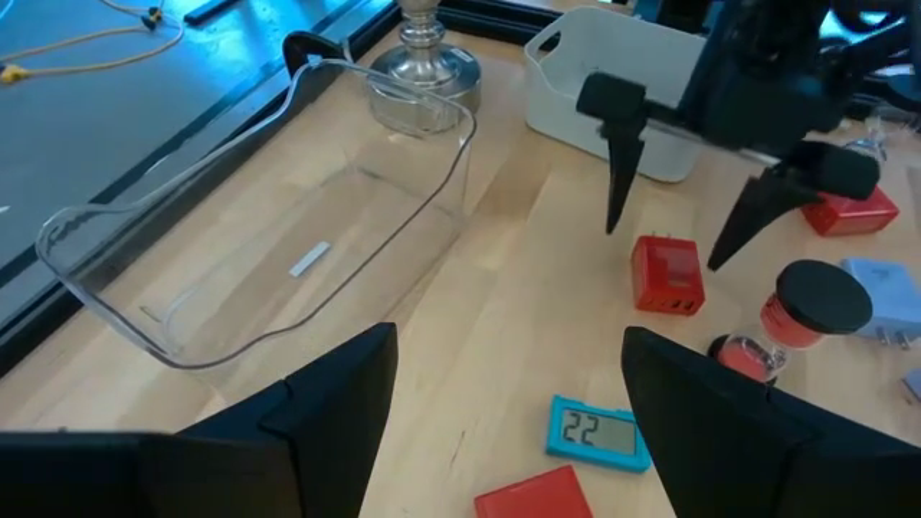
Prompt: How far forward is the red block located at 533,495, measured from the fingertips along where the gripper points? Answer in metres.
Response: 0.110 m

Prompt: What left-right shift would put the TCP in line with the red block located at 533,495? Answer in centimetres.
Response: right 2.9 cm

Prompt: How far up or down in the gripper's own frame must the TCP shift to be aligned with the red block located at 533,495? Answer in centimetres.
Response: down 16.2 cm

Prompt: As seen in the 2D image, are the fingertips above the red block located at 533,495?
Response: yes

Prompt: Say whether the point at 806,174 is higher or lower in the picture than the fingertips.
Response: higher

